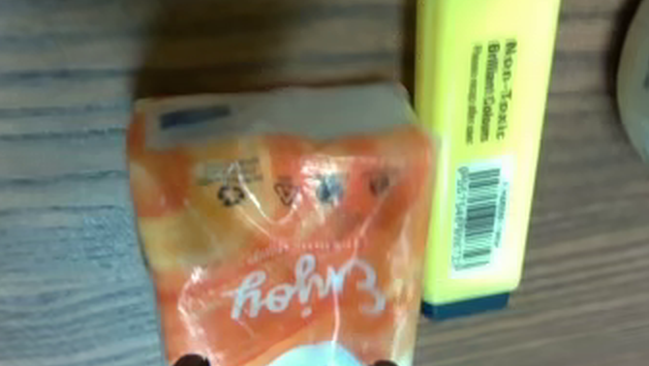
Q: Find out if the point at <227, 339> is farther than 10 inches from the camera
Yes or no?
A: no
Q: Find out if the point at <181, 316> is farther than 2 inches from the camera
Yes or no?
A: yes
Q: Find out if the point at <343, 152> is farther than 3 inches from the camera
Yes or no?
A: yes
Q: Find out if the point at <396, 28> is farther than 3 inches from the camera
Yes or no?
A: yes
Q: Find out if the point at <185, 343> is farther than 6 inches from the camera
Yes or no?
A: no
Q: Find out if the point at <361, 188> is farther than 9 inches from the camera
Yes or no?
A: no
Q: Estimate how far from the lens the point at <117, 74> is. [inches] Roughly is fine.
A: That's 4 inches.
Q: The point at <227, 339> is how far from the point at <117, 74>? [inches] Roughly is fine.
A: It's about 2 inches.
